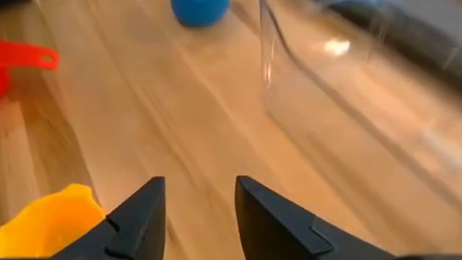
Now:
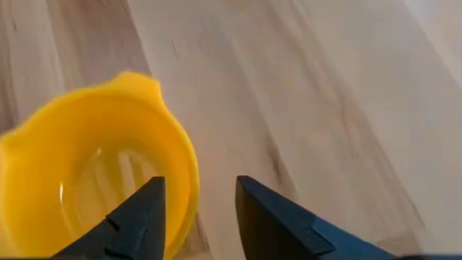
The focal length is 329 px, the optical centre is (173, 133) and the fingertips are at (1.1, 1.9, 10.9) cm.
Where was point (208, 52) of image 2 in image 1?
[128, 169]
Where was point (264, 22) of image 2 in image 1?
[161, 149]
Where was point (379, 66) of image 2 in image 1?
[228, 166]
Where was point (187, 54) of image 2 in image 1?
[116, 172]
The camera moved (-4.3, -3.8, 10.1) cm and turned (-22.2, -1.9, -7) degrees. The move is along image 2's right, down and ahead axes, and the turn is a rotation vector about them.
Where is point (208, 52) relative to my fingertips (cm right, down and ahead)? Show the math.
Match in image 1: (128, 169)
Lens distortion: small
With the camera's turn undone = (128, 169) rotated by (22.2, 1.9, 7) degrees = (142, 34)
Shift in x = 142 − 208 = -66 px
Pixels from centre = 142 − 173 = -31 px
Depth = (focal length × move right − pixels from centre × move ahead) / shift = (329 × (-4.3) − (-31) × 10.1) / (-66) = (-1414.7 − (-313.1)) / (-66) = -1101.6 / (-66) = 16.7 cm
Right of the camera = (x − centre x) × depth / focal length = (208 − 173) × 16.7 / 329 = 1.8 cm
Down from the camera = (y − centre y) × depth / focal length = (52 − 133) × 16.7 / 329 = -4.1 cm
From the fingertips = (right, down, depth) − fingertips = (1.8, -4.1, 16.7) − (1.1, 1.9, 10.9) = (0.7, -6.0, 5.8) cm
Between the fingers? no
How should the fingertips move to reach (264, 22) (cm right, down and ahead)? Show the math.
Match in image 1: (161, 149)
Lens distortion: small
With the camera's turn undone = (161, 149) rotated by (22.2, 1.9, 7) degrees = (178, 16)
Shift in x = 178 − 264 = -86 px
Pixels from centre = 178 − 173 = 5 px
Depth = (focal length × move right − pixels from centre × move ahead) / shift = (329 × (-4.3) − 5 × 10.1) / (-86) = (-1414.7 − 50.5) / (-86) = -1465.2 / (-86) = 17.0 cm
Right of the camera = (x − centre x) × depth / focal length = (264 − 173) × 17.0 / 329 = 4.7 cm
Down from the camera = (y − centre y) × depth / focal length = (22 − 133) × 17.0 / 329 = -5.7 cm
From the fingertips = (right, down, depth) − fingertips = (4.7, -5.7, 17.0) − (1.1, 1.9, 10.9) = (3.6, -7.6, 6.1) cm
Between the fingers? no
